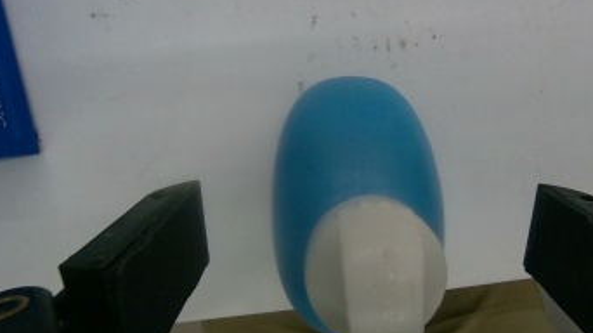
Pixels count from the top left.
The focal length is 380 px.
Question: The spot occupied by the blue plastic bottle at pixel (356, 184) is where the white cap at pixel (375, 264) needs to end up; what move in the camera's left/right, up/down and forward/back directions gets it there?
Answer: 3 mm left, 16 mm up, 19 mm forward

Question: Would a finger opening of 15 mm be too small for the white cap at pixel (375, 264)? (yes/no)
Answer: yes

